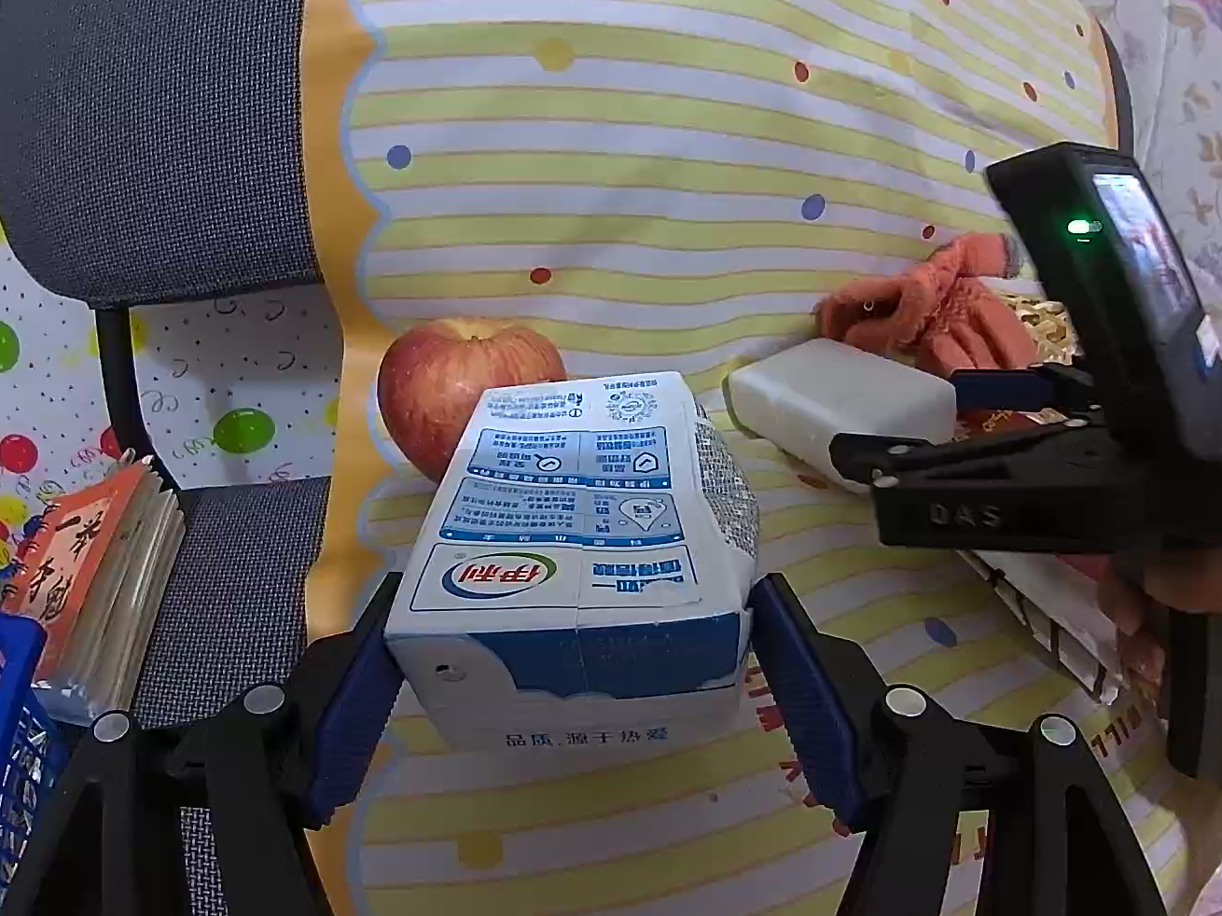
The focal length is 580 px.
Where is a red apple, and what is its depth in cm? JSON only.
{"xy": [439, 368], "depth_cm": 20.6}
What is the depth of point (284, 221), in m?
0.203
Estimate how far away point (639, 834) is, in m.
0.124
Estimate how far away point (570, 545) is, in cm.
11.5
